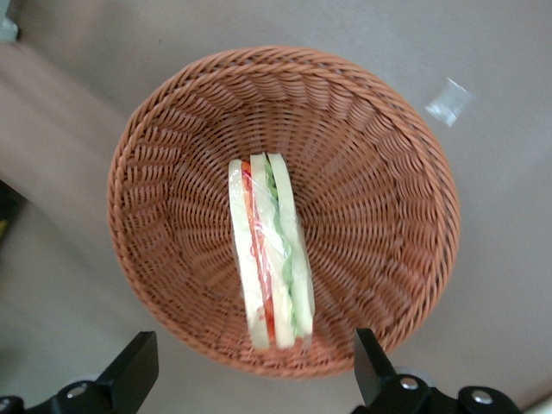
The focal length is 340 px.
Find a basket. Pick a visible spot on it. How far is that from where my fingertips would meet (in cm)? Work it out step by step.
Where the fingertips would meet: at (253, 319), depth ≈ 16.3 cm
Basket: at (387, 155), depth ≈ 28.1 cm
Ahead = object depth − fingertip depth = 28.1 − 16.3 = 11.8 cm
Right of the fingertips ≈ 10.4 cm
Down from the fingertips ≈ -10.0 cm
Distance = √(ahead² + right² + down²) = √(11.8² + 10.4² + (-10.0)²) = 18.6 cm
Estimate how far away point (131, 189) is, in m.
0.30
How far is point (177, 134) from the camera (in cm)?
29.5
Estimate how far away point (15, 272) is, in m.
0.41
